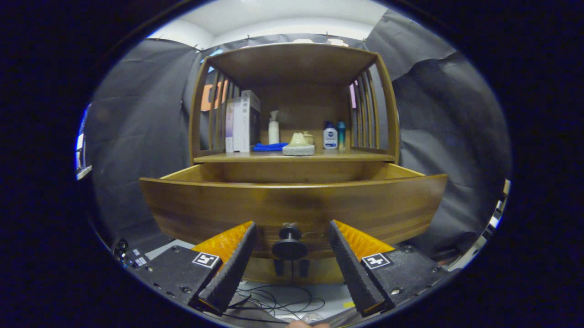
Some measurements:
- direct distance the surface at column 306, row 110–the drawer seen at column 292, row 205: 59 cm.
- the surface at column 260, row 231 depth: 15 cm.
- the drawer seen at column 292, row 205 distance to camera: 15 cm.
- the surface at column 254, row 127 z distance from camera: 56 cm.
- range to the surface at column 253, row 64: 39 cm.
